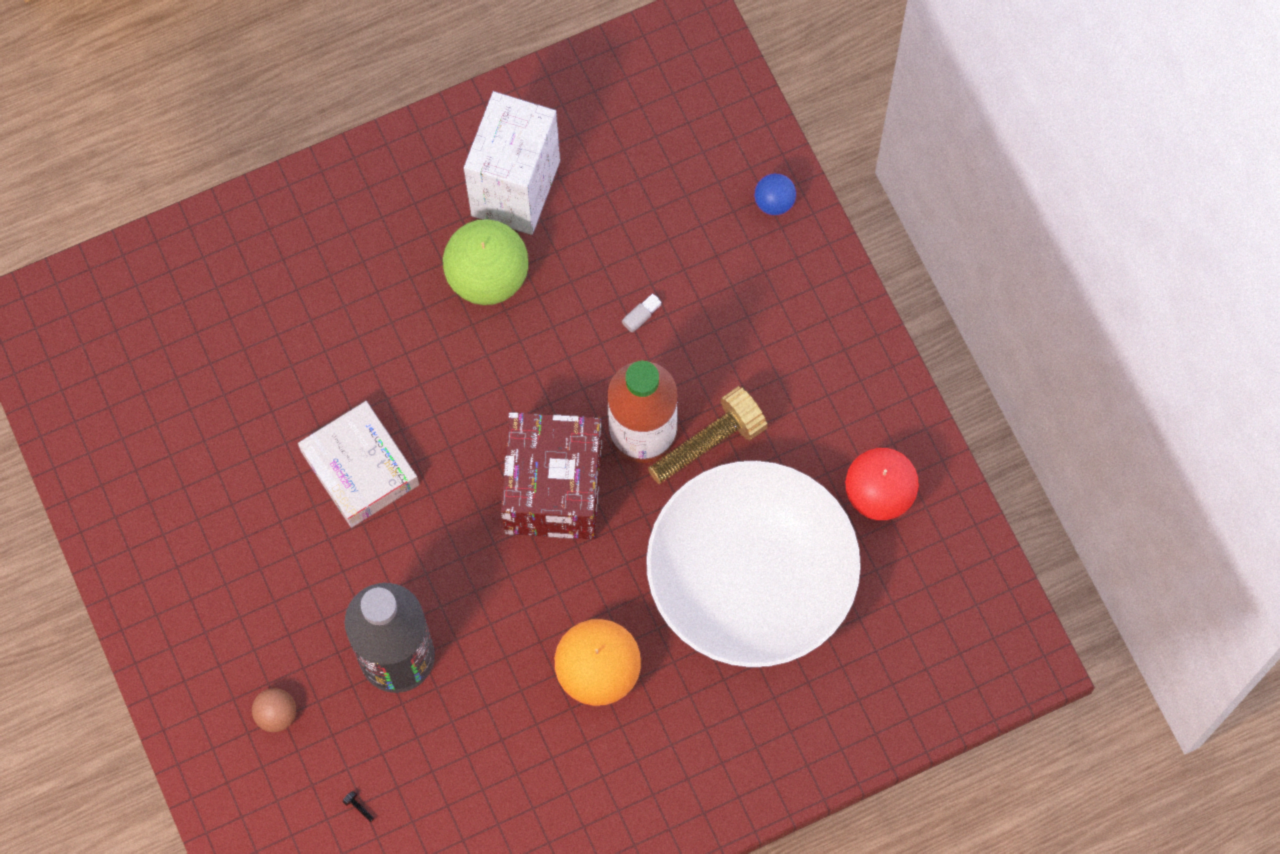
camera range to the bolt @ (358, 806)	2.5 m
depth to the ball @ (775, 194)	2.7 m
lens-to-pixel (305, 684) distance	2.6 m
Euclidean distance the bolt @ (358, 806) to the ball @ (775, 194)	0.7 m
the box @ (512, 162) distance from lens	2.6 m
